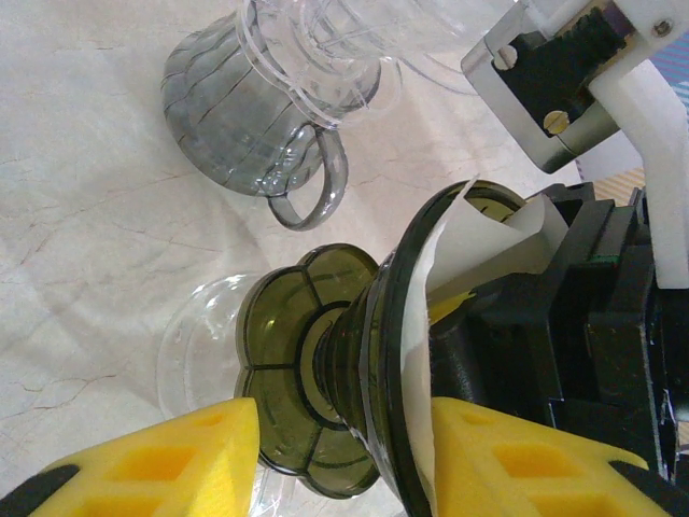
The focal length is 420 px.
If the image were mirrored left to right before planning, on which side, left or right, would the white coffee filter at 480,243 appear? left
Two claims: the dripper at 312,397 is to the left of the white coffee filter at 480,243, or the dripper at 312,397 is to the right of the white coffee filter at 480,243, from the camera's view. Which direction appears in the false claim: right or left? right
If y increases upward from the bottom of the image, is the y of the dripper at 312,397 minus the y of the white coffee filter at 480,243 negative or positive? negative
